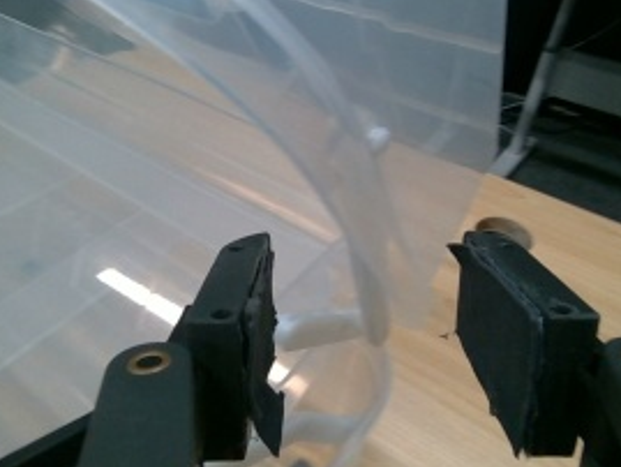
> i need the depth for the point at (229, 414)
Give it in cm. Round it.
Depth: 7 cm.
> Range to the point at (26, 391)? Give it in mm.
It's roughly 301 mm from the lens.
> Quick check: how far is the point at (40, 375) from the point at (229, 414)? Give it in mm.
Close to 287 mm.
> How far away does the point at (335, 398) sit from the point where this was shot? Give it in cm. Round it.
Approximately 31 cm.
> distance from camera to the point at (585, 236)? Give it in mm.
About 430 mm.
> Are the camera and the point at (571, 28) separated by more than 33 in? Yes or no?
yes
